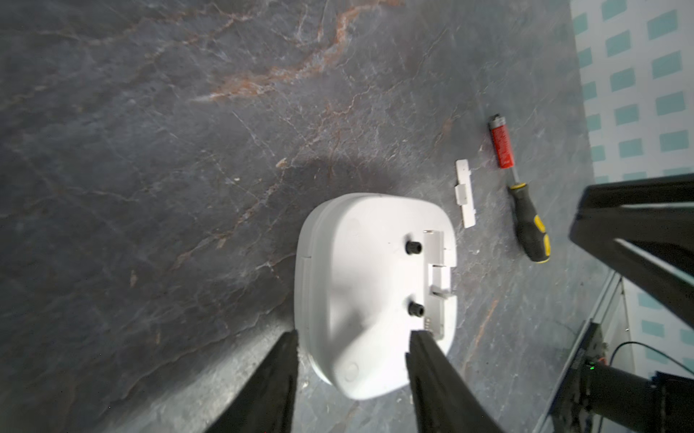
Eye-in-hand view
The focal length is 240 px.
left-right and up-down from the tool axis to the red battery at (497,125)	Right by 148 mm, up by 49 mm
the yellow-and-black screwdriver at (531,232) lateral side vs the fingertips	Right
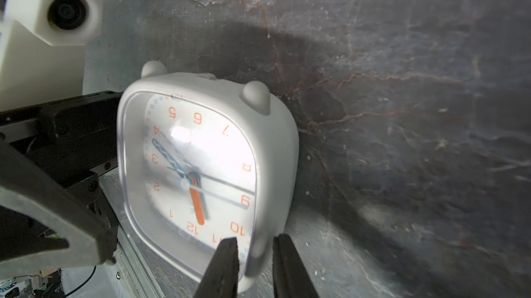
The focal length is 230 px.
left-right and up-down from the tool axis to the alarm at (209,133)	Left by 23 mm, up by 34 mm
